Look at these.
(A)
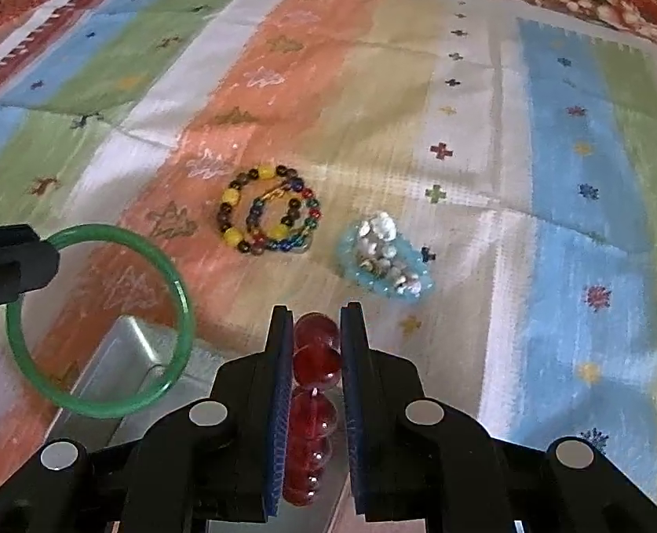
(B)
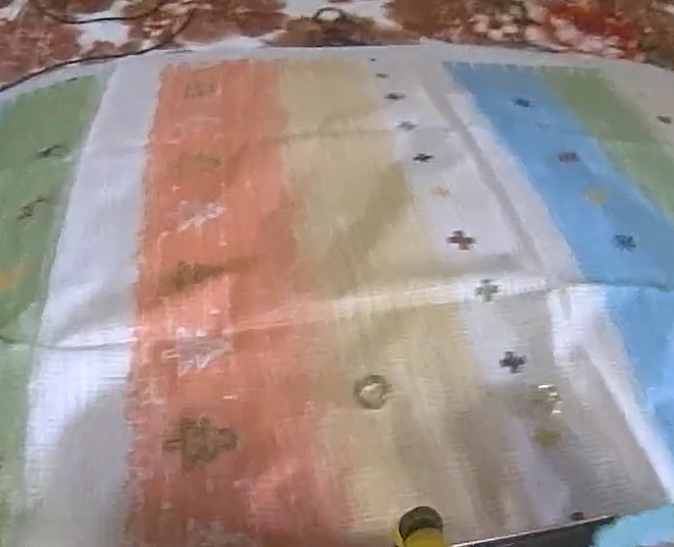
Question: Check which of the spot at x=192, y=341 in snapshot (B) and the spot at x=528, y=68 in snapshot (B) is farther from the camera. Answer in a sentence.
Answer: Looking at the spot at x=192, y=341 in snapshot (B) and the spot at x=528, y=68 in snapshot (B), the one further back is the spot at x=528, y=68 in snapshot (B).

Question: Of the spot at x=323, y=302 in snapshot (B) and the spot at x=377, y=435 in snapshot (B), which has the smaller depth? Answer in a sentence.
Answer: Between the spot at x=323, y=302 in snapshot (B) and the spot at x=377, y=435 in snapshot (B), the one more in the foreground is the spot at x=377, y=435 in snapshot (B).

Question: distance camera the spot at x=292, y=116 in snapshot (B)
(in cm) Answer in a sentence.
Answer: The range from the camera to the spot at x=292, y=116 in snapshot (B) is 58.3 centimetres.

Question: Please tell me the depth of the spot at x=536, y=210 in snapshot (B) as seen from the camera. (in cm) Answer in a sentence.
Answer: The estimated depth of the spot at x=536, y=210 in snapshot (B) from the camera is 48.9 centimetres.

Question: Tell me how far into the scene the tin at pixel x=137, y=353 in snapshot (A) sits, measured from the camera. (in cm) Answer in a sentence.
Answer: From the lens, the tin at pixel x=137, y=353 in snapshot (A) is about 26.2 centimetres away.

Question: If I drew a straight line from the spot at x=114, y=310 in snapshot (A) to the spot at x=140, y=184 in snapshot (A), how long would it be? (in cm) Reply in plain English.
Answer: Straight-line distance, the spot at x=114, y=310 in snapshot (A) to the spot at x=140, y=184 in snapshot (A): 12.1 centimetres.

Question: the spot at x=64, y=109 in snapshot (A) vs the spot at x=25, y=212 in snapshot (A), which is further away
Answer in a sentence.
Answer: In terms of distance to the camera, between the spot at x=64, y=109 in snapshot (A) and the spot at x=25, y=212 in snapshot (A) the larger belongs to the spot at x=64, y=109 in snapshot (A).

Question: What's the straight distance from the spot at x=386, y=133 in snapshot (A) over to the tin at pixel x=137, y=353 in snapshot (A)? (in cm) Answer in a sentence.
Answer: The actual distance between the spot at x=386, y=133 in snapshot (A) and the tin at pixel x=137, y=353 in snapshot (A) is close to 28.2 centimetres.

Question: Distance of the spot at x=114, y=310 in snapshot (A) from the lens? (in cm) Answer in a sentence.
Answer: The spot at x=114, y=310 in snapshot (A) is at a depth of 31.0 centimetres.

